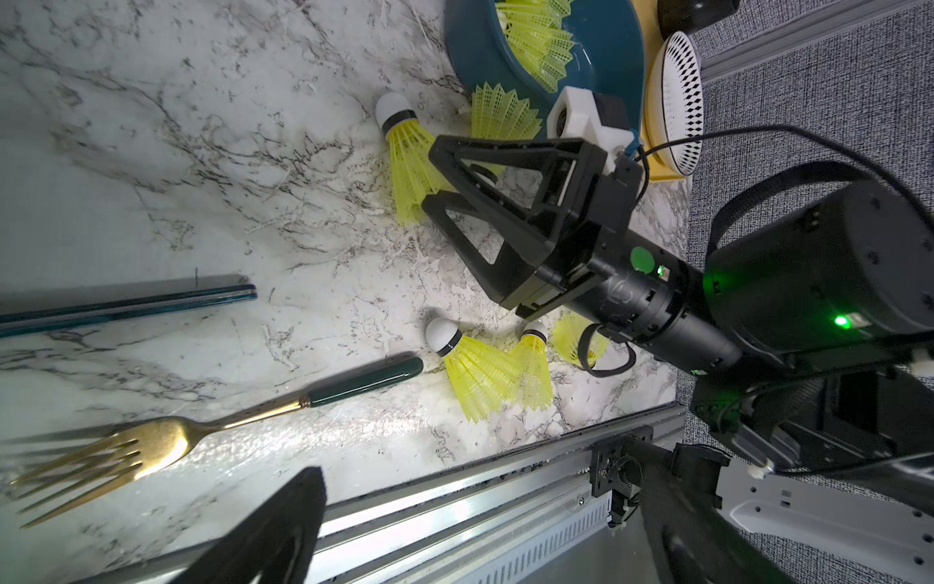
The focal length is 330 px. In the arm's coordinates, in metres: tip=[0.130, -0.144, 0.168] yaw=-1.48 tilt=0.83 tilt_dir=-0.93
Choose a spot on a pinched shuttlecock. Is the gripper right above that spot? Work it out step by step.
Pinched shuttlecock: at (416, 179)
Spot straight below the gripper: (308, 368)
Offset right in the image ≈ 0.057 m
Offset up in the image ≈ 0.114 m
Image right, in the arm's axes = (cos(yaw), sin(yaw)) = (cos(-1.48), sin(-1.48)) = (0.091, -0.996)
Image up, in the arm's axes = (-sin(yaw), cos(yaw)) = (0.996, 0.091)
Move = offset right * image right + offset up * image up = 0.057 * (0.091, -0.996) + 0.114 * (0.996, 0.091) = (0.119, -0.046) m
Goal = tip + move = (0.130, -0.144) + (0.119, -0.046) = (0.249, -0.190) m
Length of the move = sqrt(0.119^2 + (-0.046)^2) = 0.128 m
Lined up (within 0.02 m)? 0.128 >= 0.02, so no
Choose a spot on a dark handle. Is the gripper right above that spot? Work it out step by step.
Dark handle: at (397, 372)
Spot straight below the gripper: (308, 368)
Offset right in the image ≈ 0.057 m
Offset up in the image ≈ -0.011 m
Image right, in the arm's axes = (cos(yaw), sin(yaw)) = (cos(-1.48), sin(-1.48)) = (0.091, -0.996)
Image up, in the arm's axes = (-sin(yaw), cos(yaw)) = (0.996, 0.091)
Move = offset right * image right + offset up * image up = 0.057 * (0.091, -0.996) + (-0.011) * (0.996, 0.091) = (-0.006, -0.058) m
Goal = tip + move = (0.130, -0.144) + (-0.006, -0.058) = (0.124, -0.202) m
Length of the move = sqrt((-0.006)^2 + (-0.058)^2) = 0.058 m
Lined up (within 0.02 m)? 0.058 >= 0.02, so no
